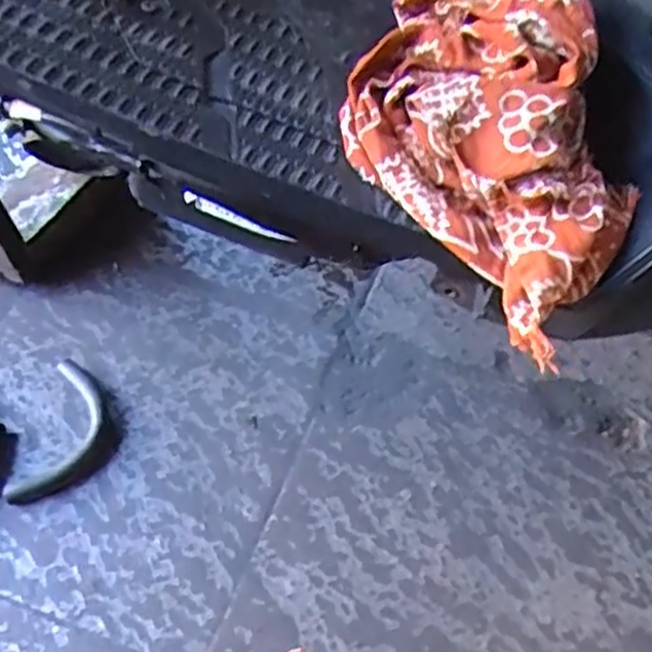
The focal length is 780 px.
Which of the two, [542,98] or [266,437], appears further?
[266,437]

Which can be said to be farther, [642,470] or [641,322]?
[642,470]

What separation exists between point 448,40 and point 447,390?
32.9 cm

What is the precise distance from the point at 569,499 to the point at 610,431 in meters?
0.08

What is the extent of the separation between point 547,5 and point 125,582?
17.95 inches

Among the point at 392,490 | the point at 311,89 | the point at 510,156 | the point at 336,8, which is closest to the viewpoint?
the point at 510,156

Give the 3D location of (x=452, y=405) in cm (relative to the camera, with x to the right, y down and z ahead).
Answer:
(10.4, 6.5, 64.4)

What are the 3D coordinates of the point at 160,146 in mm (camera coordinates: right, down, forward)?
(-81, -88, 380)

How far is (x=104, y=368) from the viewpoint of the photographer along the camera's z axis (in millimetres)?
664

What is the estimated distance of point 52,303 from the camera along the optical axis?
0.72 meters

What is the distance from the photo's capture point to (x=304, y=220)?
15.66 inches

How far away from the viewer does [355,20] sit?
1.539 feet

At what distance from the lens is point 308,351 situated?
2.225 ft

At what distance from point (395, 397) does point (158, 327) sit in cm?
22.0

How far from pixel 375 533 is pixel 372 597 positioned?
0.05 metres

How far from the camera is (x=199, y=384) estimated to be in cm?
65.8

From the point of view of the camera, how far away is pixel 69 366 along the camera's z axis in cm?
66.0

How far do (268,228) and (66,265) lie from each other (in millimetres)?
384

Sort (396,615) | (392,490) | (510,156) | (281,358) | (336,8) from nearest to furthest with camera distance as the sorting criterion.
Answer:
(510,156) → (336,8) → (396,615) → (392,490) → (281,358)

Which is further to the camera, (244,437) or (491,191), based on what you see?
(244,437)

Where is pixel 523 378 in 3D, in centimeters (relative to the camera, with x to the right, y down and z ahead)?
(16.7, 4.4, 66.1)

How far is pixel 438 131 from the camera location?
0.37 m

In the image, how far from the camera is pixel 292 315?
699mm
